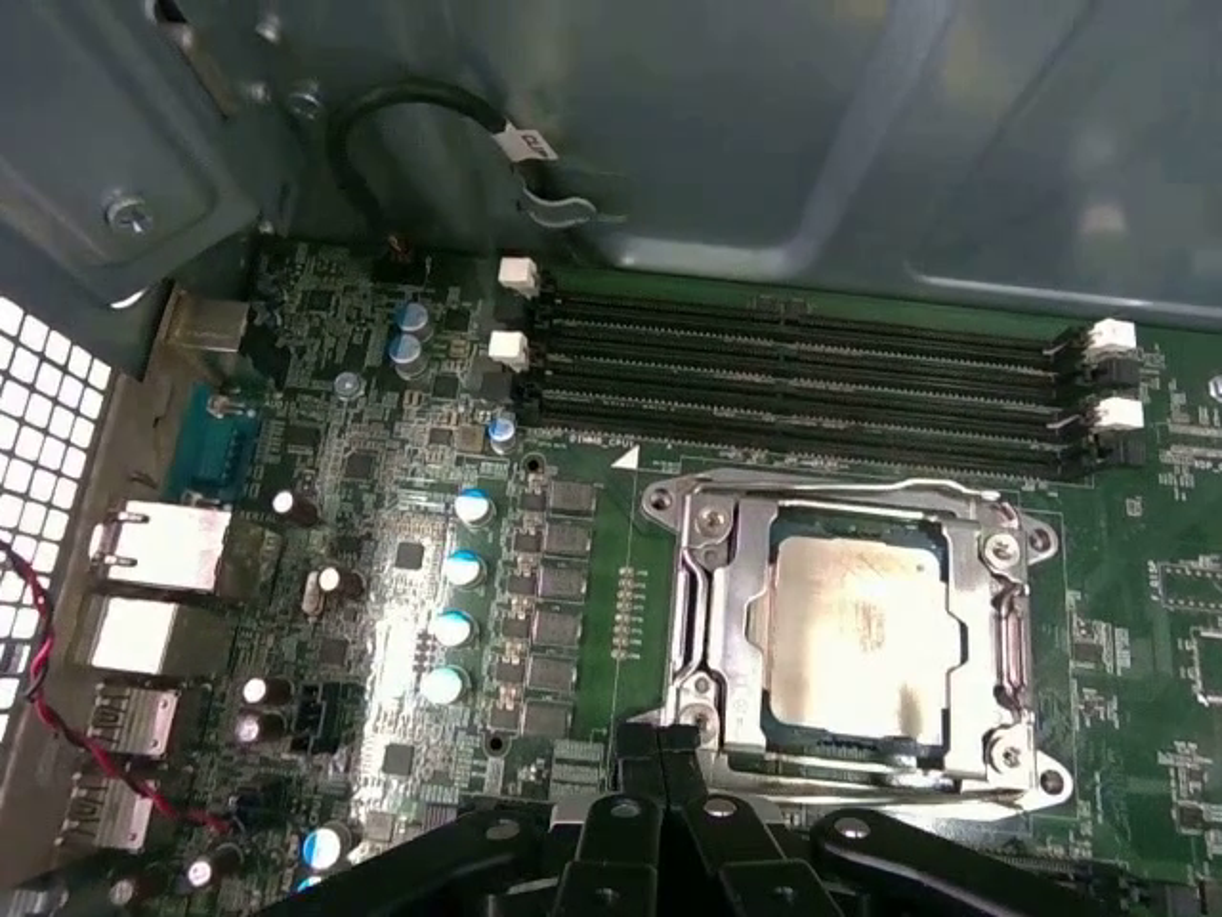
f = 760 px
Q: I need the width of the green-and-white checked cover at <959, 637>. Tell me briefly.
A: I can't find the green-and-white checked cover in this picture.
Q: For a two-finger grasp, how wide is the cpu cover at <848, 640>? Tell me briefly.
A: Best guess: 46 mm.
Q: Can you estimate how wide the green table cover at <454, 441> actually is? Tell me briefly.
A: I can't see the green table cover here.
